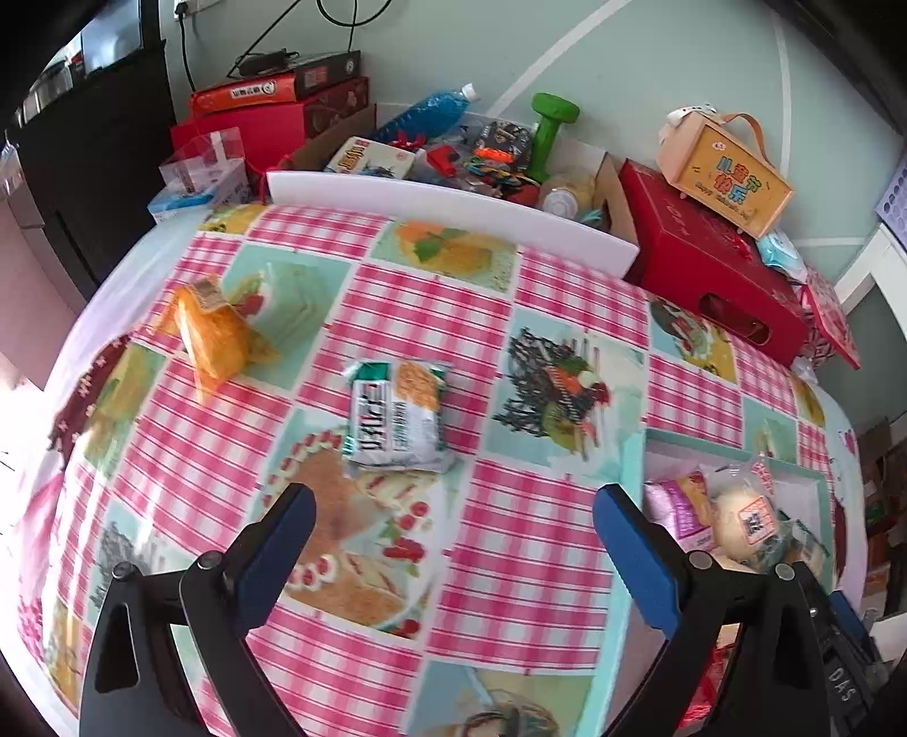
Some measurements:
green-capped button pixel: not in frame
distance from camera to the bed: no bed in view
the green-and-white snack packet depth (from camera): 19.2 centimetres
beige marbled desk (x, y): no beige marbled desk visible
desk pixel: (510, 567)
